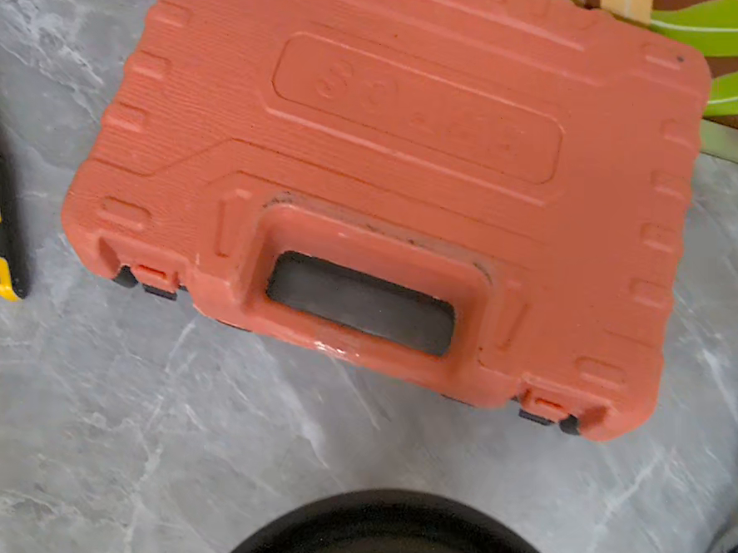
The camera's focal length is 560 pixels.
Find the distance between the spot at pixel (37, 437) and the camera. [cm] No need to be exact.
approx. 26 cm
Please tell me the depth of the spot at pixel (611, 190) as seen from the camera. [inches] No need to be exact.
approx. 10 in
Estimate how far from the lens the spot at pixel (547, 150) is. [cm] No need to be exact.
approx. 27 cm
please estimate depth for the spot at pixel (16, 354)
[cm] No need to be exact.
approx. 27 cm
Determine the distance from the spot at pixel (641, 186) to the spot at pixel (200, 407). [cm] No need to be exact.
approx. 23 cm
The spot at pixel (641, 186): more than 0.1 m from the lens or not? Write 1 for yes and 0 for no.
1
